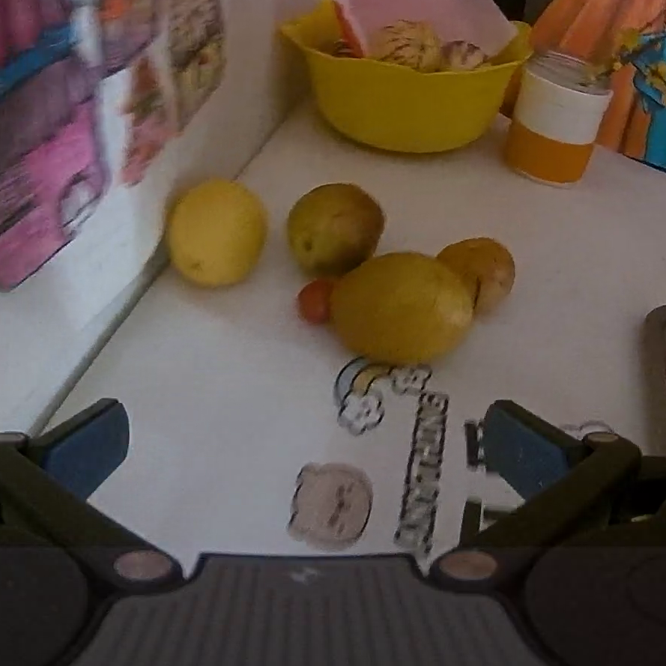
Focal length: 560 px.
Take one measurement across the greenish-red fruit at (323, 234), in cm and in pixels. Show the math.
Real span ≈ 5.9 cm
Edge pixels: (290, 252), (379, 204)
Span in the image = sqrt((379 - 290)^2 + (252 - 204)^2) = 101 px
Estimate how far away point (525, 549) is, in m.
0.061
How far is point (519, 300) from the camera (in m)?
0.324
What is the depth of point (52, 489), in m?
0.078
